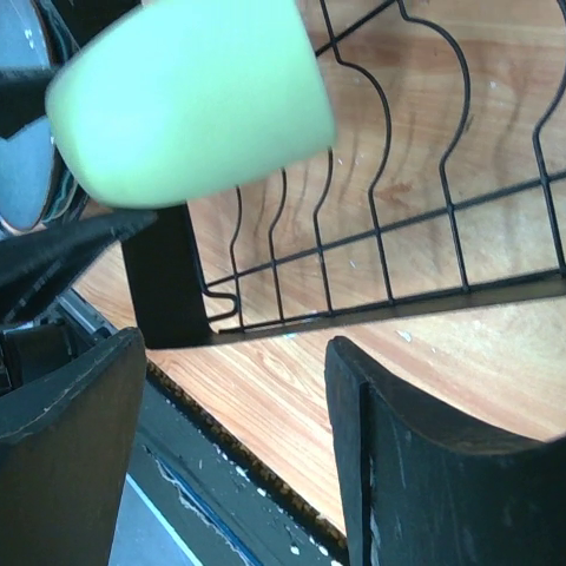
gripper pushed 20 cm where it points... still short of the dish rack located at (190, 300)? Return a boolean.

False

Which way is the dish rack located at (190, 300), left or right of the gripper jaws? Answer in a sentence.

Measured against the claw, the dish rack located at (190, 300) lies left.

